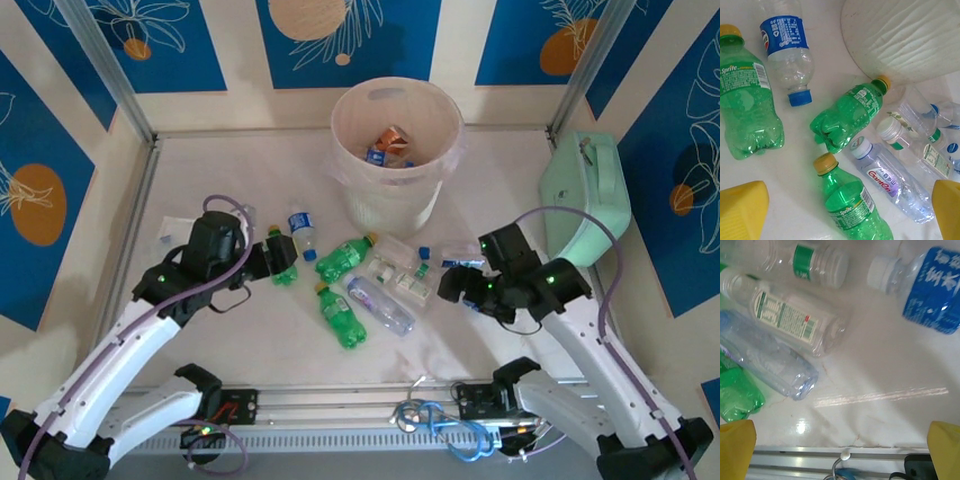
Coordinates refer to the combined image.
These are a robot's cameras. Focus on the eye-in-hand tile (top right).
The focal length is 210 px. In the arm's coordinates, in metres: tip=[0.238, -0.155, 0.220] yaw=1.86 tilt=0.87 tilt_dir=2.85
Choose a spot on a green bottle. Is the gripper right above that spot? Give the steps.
Green bottle: at (745, 113)
Where the gripper would land: (764, 176)
Error right in the image ≈ -0.034 m
Error up in the image ≈ 0.067 m
Image right, in the arm's axes = (cos(yaw), sin(yaw)) = (cos(1.86), sin(1.86)) = (-0.285, 0.958)
Image up, in the arm's axes = (-sin(yaw), cos(yaw)) = (-0.958, -0.285)
Move = error right · image right + error up · image up = -0.034 · (-0.285, 0.958) + 0.067 · (-0.958, -0.285) = (-0.054, -0.052) m
Target = tip + move = (0.238, -0.155) + (-0.054, -0.052) = (0.184, -0.207) m
Length of the move = √((-0.054)² + (-0.052)²) = 0.075 m
Lined up (within 0.02 m)? 0.075 ≥ 0.02, so no
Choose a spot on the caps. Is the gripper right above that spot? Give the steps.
Caps: at (799, 98)
Where the gripper would land: (764, 176)
Error right in the image ≈ 0.031 m
Error up in the image ≈ 0.100 m
Image right, in the arm's axes = (cos(yaw), sin(yaw)) = (cos(1.86), sin(1.86)) = (-0.285, 0.958)
Image up, in the arm's axes = (-sin(yaw), cos(yaw)) = (-0.958, -0.285)
Move = error right · image right + error up · image up = 0.031 · (-0.285, 0.958) + 0.100 · (-0.958, -0.285) = (-0.105, 0.001) m
Target = tip + move = (0.238, -0.155) + (-0.105, 0.001) = (0.133, -0.154) m
Length of the move = √((-0.105)² + 0.001²) = 0.105 m
Lined up (within 0.02 m)? 0.105 ≥ 0.02, so no
